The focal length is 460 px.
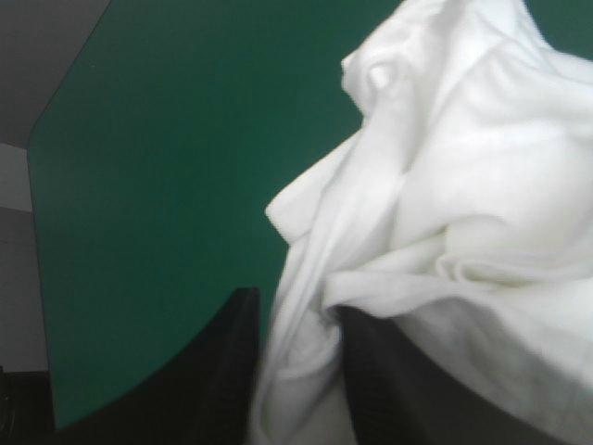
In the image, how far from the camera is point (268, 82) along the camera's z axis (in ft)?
0.960

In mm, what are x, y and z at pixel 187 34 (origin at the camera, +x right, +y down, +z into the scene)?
(-87, -134, 372)

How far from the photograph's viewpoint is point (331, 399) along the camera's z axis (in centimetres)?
11.5

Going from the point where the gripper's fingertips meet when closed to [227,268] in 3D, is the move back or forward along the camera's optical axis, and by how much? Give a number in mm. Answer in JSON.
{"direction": "forward", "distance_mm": 159}

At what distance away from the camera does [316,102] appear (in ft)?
0.857

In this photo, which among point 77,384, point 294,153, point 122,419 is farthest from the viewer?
point 77,384

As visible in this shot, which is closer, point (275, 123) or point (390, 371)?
point (390, 371)

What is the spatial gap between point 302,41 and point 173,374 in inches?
9.42

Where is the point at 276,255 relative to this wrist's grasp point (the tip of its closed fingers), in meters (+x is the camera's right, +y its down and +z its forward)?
(-0.012, -0.002, 0.134)

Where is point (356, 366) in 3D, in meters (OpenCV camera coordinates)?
(0.013, 0.036, 0.100)

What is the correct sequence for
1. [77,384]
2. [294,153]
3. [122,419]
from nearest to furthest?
[122,419]
[294,153]
[77,384]

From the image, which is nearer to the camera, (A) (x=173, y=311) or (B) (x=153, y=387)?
(B) (x=153, y=387)

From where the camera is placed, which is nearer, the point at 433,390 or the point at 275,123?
the point at 433,390

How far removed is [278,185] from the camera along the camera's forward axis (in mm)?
267

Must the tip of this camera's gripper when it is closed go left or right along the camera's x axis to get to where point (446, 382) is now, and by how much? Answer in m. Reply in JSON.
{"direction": "right", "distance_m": 0.024}

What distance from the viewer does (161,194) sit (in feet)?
1.146

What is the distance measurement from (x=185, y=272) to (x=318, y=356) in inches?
8.43

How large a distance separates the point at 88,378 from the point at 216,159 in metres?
0.206

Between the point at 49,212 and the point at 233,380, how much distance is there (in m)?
0.467

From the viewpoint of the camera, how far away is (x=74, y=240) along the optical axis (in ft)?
1.413

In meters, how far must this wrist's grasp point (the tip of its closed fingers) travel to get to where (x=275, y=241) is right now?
0.138

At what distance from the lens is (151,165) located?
368 millimetres

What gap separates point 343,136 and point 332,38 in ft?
0.207

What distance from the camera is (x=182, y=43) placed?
0.375m

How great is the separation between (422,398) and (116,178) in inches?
14.87

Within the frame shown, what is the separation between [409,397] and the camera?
0.072 m

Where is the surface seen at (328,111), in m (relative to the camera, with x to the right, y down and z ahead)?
(0.018, -0.049, 0.253)
